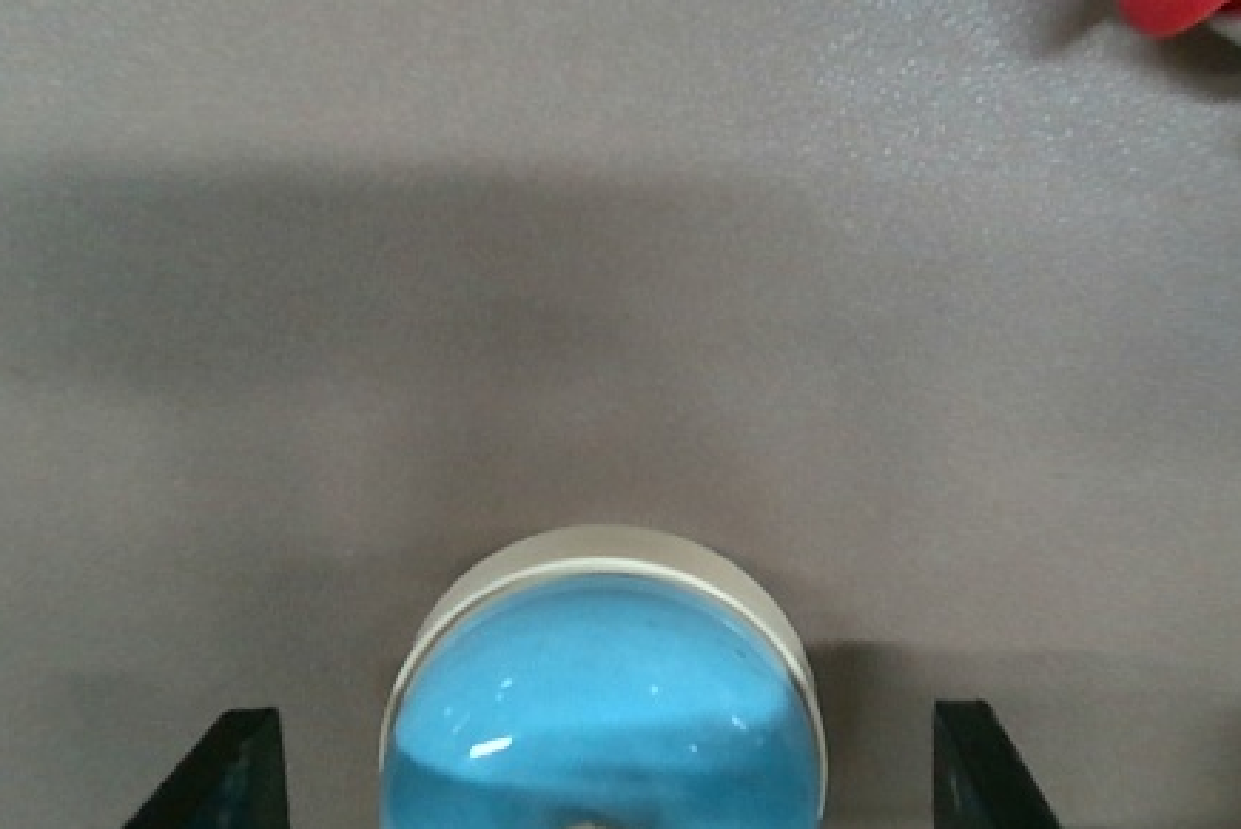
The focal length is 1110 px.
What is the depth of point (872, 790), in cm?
16.9
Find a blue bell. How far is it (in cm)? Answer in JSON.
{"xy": [604, 793], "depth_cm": 13.0}
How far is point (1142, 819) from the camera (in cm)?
17.0
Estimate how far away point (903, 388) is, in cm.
16.0
